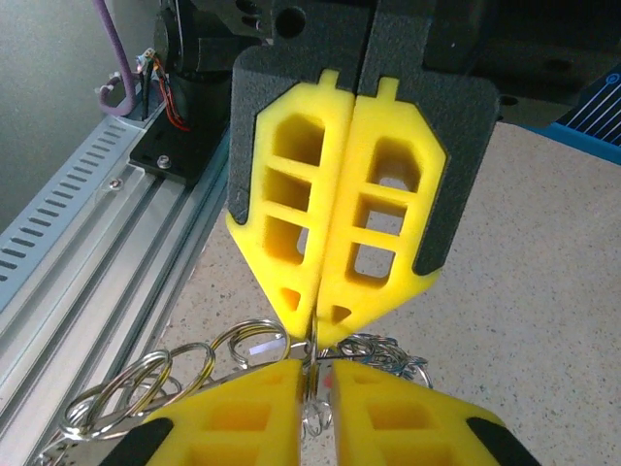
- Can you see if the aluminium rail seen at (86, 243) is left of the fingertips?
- Yes
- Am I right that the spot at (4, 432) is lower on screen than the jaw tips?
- Yes
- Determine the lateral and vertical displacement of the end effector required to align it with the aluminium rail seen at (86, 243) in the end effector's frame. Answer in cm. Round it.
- 19 cm left, 8 cm down
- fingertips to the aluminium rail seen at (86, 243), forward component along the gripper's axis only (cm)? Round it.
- 22 cm
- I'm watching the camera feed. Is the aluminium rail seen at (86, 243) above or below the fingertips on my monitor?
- Above
